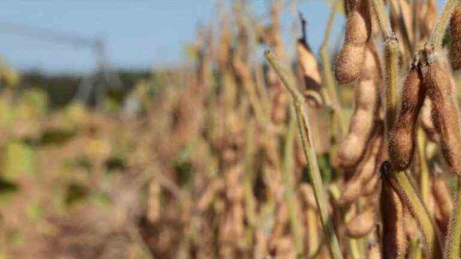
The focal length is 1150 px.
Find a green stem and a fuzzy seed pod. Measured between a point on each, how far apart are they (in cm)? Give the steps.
Green stem: pixel (290, 183), depth ≈ 55.1 cm
Fuzzy seed pod: pixel (362, 113), depth ≈ 45.6 cm
Gap across the image ≈ 4.0 cm
Depth gap = 55.1 - 45.6 = 9.5 cm
Distance = √(gap across the image² + depth gap²) = √(4.0² + 9.5²) = 10.3 cm
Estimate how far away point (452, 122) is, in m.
0.406
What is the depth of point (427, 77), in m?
0.403
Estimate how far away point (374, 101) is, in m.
0.457
